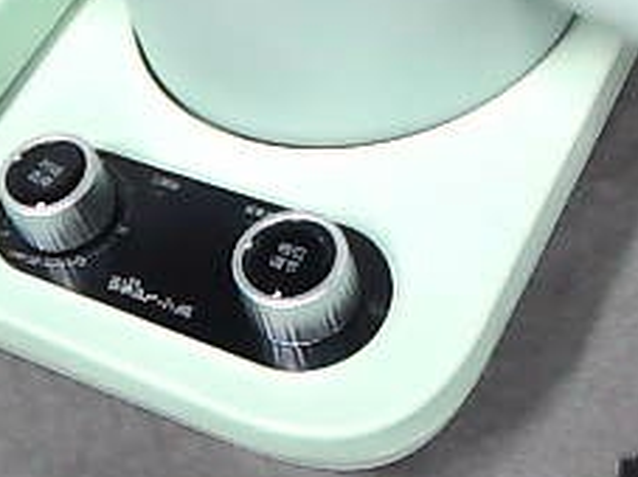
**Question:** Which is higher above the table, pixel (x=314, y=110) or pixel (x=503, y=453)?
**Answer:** pixel (x=314, y=110)

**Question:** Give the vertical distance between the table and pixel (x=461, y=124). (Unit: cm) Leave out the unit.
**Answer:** 5.4

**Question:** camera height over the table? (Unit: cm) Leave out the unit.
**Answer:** 36.0

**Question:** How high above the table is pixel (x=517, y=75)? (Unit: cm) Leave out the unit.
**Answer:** 5.7

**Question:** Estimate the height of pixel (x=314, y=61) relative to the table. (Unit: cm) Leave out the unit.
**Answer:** 9.5

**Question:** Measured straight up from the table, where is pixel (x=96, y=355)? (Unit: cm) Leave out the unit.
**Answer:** 5.2

